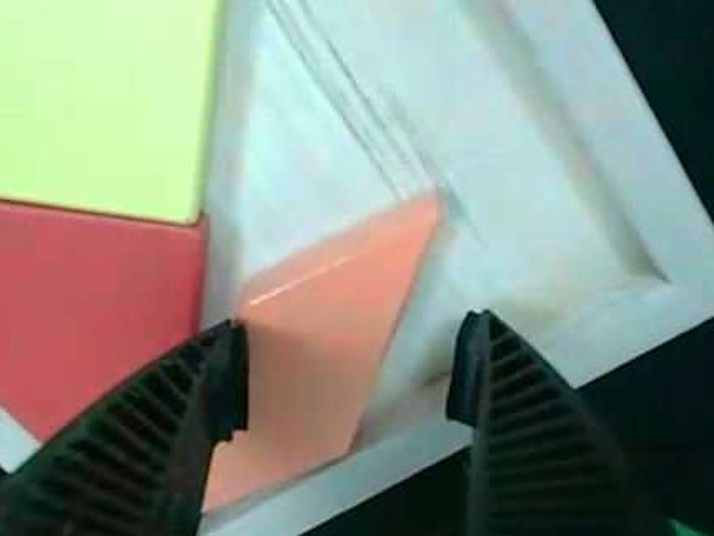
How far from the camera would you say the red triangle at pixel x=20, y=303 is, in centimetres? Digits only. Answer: 11.3
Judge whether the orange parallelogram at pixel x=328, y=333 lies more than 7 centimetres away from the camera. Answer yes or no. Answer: Yes.
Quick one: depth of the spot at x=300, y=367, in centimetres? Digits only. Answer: 12.2
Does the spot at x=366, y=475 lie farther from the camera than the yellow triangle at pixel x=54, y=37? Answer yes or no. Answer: Yes.
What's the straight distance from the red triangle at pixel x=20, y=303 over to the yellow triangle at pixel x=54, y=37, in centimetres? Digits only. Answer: 4.1
